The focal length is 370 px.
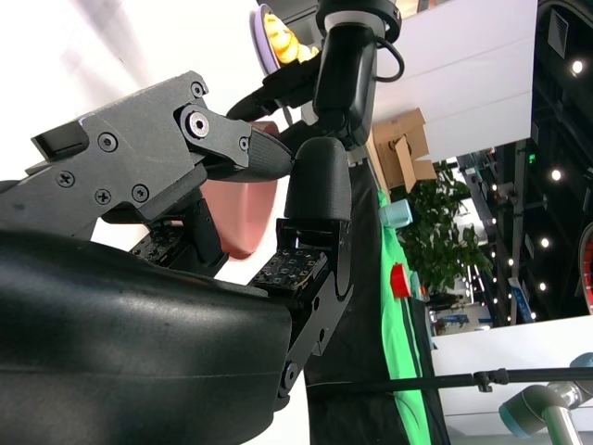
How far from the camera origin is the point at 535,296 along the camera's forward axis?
4.708 m

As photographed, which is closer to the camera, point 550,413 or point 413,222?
point 550,413

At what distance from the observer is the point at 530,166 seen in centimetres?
432.8

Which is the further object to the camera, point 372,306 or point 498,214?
point 498,214

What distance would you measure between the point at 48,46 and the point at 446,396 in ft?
6.210

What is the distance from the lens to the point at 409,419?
32.63 inches

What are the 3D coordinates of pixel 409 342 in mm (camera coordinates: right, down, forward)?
(320, 341, 1060)

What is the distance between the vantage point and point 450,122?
89.68 inches

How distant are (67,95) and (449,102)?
2293 millimetres

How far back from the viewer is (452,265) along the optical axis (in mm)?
3603

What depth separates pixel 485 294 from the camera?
15.083 feet

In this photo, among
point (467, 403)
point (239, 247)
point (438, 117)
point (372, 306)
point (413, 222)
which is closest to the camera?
point (239, 247)

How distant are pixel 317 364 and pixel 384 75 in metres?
1.728

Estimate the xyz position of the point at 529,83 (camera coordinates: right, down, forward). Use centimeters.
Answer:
(135.3, -83.0, 212.0)

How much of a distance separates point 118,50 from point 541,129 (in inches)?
192.09

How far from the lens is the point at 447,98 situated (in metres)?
2.173

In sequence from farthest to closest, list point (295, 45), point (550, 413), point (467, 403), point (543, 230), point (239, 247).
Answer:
point (543, 230)
point (467, 403)
point (550, 413)
point (295, 45)
point (239, 247)

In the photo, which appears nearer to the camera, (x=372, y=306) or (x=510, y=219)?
(x=372, y=306)

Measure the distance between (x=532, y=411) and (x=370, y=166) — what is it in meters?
0.919

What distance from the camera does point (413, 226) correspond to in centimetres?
371.1

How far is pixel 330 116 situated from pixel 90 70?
0.202 meters

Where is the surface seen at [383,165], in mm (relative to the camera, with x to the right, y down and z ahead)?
(510, -362, 2219)

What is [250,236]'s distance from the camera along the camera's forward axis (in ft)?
1.214
